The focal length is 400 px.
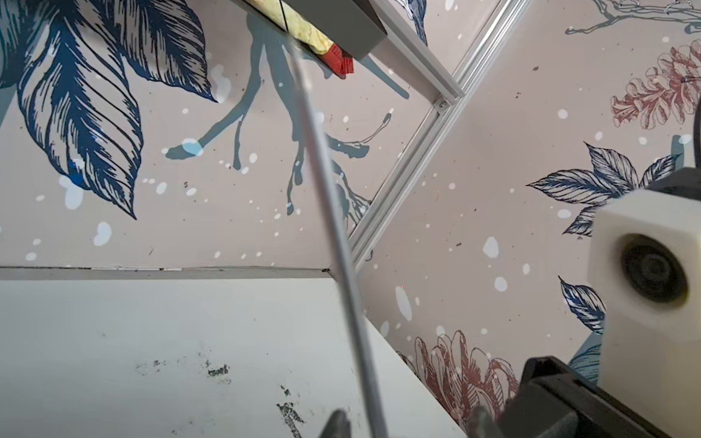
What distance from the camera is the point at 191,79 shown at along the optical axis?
1.560ft

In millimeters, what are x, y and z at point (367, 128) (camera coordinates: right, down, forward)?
(33, -149, 698)

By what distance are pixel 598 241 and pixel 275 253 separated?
25.77 inches

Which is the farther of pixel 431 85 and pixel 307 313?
pixel 431 85

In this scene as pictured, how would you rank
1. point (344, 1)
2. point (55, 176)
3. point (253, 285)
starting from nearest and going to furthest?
point (344, 1), point (55, 176), point (253, 285)

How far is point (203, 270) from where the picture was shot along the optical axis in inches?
25.24

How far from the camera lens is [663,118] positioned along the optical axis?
1.816ft

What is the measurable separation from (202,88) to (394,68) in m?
0.302

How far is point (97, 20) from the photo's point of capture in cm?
39.3

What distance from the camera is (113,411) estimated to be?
37.5 centimetres

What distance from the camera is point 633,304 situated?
0.351ft

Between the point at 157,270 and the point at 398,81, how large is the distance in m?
0.446

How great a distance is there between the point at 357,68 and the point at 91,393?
1.550ft

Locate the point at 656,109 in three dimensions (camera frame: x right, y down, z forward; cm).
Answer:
(47.3, -15.8, 56.0)

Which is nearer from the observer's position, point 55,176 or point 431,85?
point 55,176

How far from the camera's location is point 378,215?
32.87 inches

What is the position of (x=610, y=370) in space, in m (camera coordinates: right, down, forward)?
(0.091, 0.050, 0.134)

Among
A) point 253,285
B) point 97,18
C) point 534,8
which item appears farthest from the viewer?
point 534,8

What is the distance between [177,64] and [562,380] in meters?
0.458

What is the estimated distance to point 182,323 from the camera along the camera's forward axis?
499 millimetres

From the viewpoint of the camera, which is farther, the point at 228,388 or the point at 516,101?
the point at 516,101

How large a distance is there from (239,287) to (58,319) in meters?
0.226

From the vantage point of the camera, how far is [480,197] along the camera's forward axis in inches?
28.41
